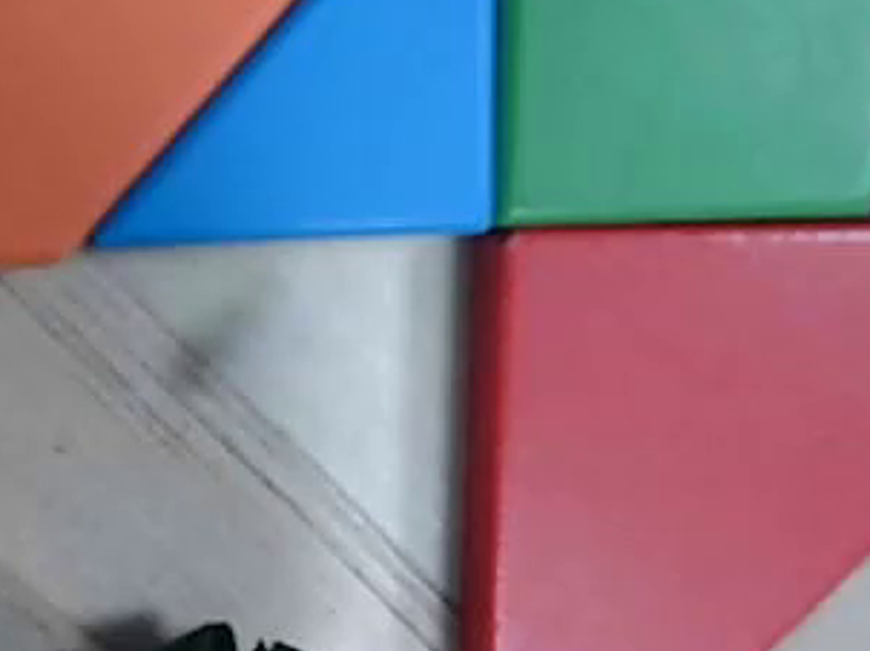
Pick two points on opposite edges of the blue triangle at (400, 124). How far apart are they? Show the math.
Physical size ≈ 2.7 cm
Opposite edges: (282, 21), (496, 208)
Size in pixels = √((496 - 282)² + (208 - 21)²) = 284 px
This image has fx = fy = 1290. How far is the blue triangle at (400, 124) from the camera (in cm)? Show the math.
Depth = focal length · physical size / size in pixels = 1290 · 2.7 / 284 = 12.3 cm
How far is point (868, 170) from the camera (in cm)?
13.3
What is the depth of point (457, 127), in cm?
12.6
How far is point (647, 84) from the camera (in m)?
0.128
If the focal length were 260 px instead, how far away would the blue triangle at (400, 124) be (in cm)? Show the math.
Depth = focal length · physical size / size in pixels = 260 · 2.7 / 284 = 2.5 cm
